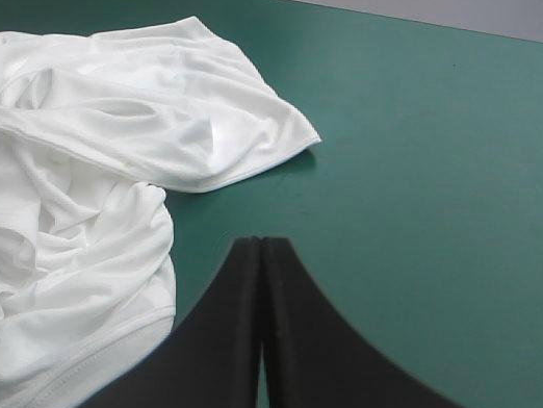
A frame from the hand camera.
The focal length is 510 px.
Input: Tell the distance of the fingers tips to the T-shirt at <77, 144>. A rough figure will do. Reply in plain English.
Output: My estimate: 0.27 m.
